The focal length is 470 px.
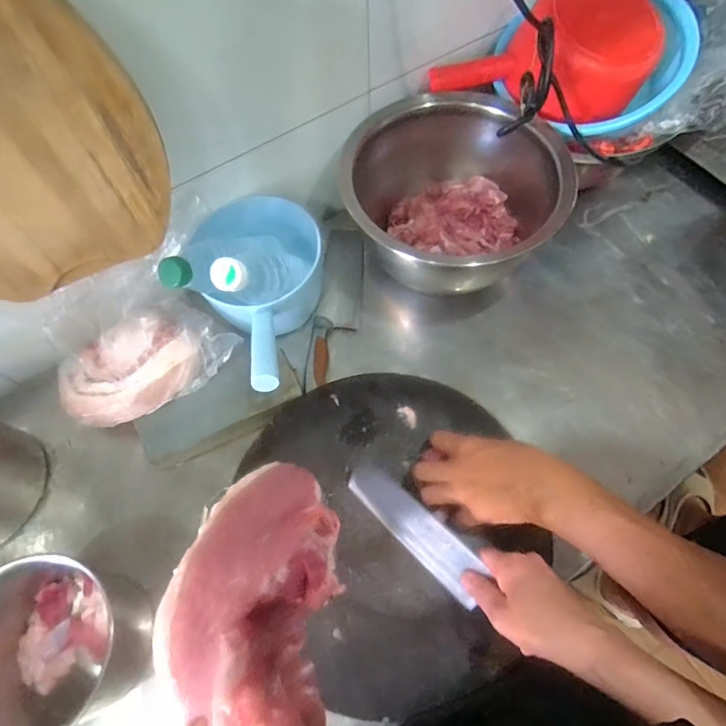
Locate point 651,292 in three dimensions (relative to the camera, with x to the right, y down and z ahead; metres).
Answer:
(0.412, -0.101, 0.665)

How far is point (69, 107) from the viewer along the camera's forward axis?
0.359 metres

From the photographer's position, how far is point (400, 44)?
0.585 metres

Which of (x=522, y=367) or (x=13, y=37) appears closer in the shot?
(x=13, y=37)

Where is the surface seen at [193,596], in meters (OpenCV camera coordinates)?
(-0.114, 0.157, 0.313)

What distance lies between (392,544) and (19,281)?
460 mm

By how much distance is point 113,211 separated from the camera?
1.459ft

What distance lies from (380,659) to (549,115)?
668 mm

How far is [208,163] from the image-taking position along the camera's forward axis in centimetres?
54.6

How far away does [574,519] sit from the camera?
374 millimetres

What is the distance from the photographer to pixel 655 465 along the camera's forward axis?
567mm

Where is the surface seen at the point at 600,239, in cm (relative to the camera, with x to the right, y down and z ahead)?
(37.2, -19.3, 72.8)

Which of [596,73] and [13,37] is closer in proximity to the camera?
[13,37]

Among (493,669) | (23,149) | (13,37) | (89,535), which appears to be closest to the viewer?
(13,37)

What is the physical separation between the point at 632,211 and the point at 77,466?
0.891 m

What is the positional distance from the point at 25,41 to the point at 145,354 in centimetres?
30.5

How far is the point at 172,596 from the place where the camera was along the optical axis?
0.317m

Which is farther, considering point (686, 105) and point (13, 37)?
point (686, 105)

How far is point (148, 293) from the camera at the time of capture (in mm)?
571

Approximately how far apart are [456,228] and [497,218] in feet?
0.226

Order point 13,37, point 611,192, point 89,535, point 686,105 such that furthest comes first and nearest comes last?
point 611,192 → point 686,105 → point 89,535 → point 13,37

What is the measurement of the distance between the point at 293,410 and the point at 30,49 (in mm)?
389

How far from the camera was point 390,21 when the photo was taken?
55.5cm
